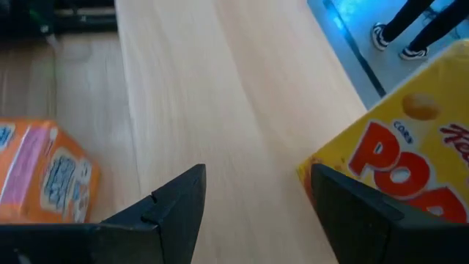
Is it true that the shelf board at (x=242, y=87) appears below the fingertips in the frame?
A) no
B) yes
A
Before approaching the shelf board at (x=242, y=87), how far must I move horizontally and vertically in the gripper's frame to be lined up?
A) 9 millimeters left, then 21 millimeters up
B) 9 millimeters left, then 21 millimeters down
A
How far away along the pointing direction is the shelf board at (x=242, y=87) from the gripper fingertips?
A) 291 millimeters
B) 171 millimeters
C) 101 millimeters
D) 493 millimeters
C
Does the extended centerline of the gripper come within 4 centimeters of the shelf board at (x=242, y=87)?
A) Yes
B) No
A
